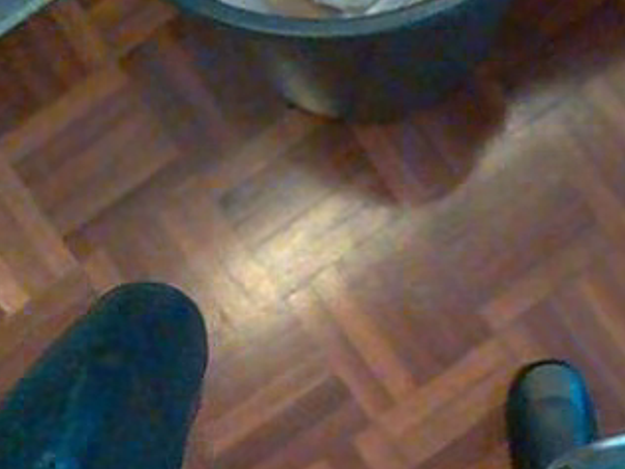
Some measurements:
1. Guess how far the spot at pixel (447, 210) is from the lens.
0.642 m.
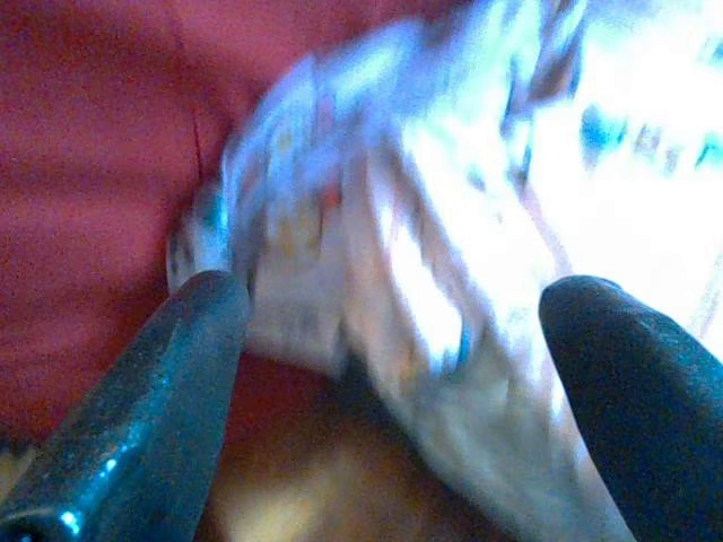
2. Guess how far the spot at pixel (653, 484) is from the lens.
0.066 m.
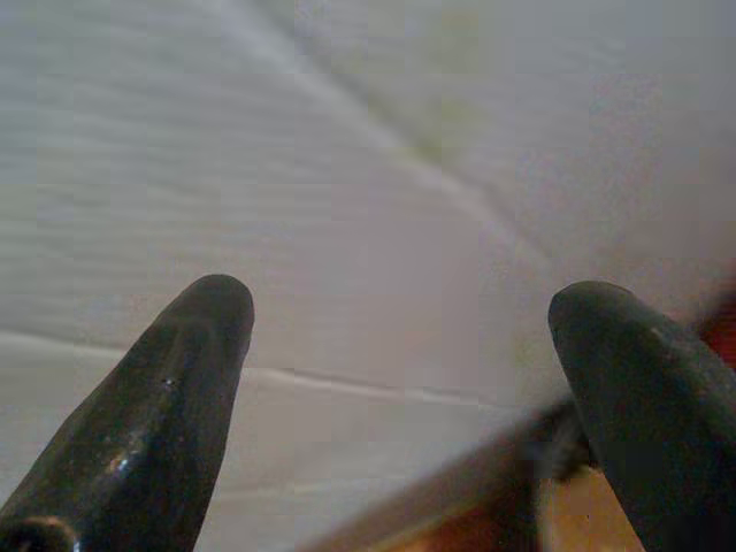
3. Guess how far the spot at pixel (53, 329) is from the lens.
0.140 m.
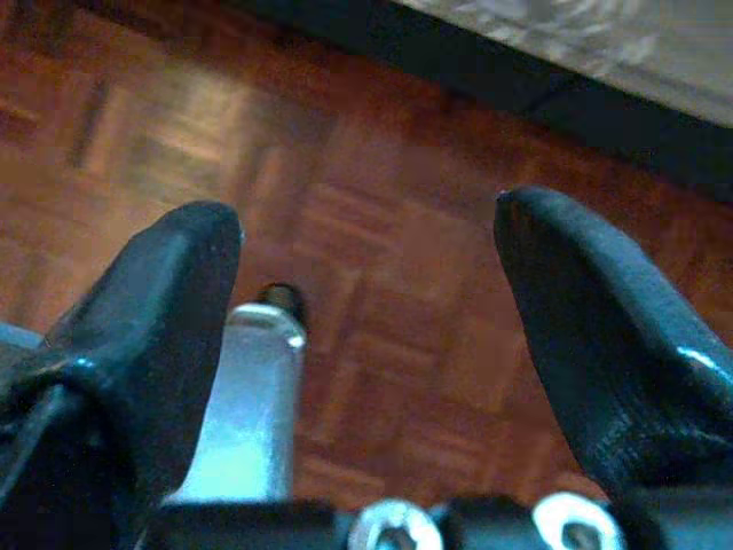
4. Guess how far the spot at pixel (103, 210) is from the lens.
0.653 m.
